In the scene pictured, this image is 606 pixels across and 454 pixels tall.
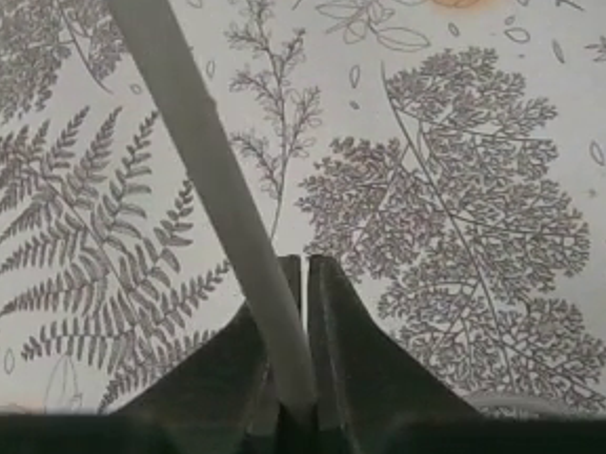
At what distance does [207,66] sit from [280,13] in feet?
0.116

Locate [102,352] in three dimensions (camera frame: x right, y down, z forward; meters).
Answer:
(-0.072, 0.044, 0.299)

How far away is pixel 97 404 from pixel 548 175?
0.560 feet

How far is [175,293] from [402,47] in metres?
0.116

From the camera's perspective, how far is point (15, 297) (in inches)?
12.85

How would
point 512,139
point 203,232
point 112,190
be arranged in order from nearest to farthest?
point 512,139 < point 203,232 < point 112,190

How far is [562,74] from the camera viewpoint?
0.826 feet

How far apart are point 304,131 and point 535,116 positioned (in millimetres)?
80

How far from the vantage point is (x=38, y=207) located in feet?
1.104

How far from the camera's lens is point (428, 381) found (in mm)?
91

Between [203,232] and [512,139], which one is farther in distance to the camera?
[203,232]

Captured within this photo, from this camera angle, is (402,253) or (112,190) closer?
(402,253)

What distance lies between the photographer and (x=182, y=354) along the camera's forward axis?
0.284m

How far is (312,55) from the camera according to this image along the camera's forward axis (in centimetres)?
29.7

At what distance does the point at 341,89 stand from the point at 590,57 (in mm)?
84

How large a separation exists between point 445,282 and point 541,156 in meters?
0.048

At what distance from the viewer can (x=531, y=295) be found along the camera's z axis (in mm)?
236

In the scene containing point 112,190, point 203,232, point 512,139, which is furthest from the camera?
point 112,190

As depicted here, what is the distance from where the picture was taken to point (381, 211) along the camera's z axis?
26.6 centimetres

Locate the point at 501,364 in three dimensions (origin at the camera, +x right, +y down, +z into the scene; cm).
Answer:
(5.6, 3.9, 23.5)

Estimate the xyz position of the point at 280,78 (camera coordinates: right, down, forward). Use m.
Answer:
(-0.008, -0.054, 0.300)

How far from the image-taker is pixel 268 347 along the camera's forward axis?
9.9 cm
